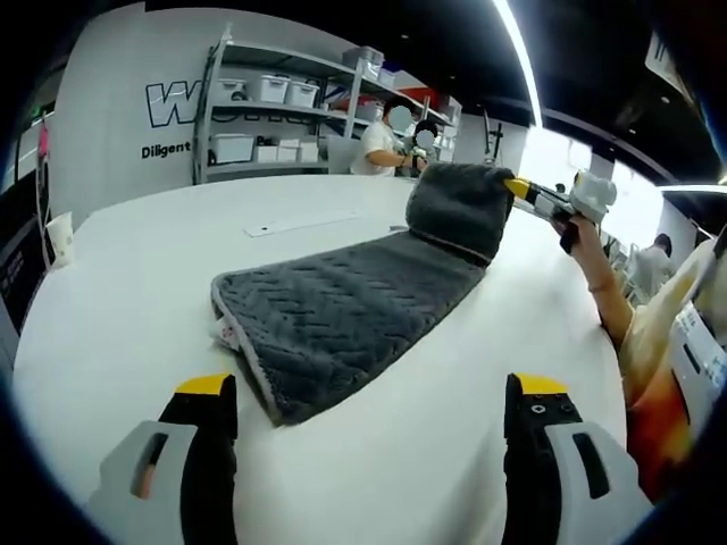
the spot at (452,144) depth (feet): 14
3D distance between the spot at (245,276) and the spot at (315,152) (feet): 9
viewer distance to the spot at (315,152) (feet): 8
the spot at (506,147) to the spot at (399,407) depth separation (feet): 15
